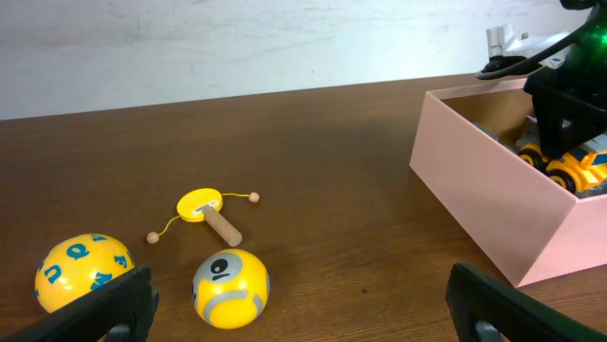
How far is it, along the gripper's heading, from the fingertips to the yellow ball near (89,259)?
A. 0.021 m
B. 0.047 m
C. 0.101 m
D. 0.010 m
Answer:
C
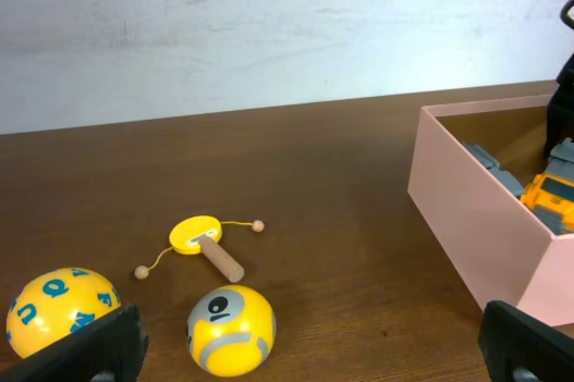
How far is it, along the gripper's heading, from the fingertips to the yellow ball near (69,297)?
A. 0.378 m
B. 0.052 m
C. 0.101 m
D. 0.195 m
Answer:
C
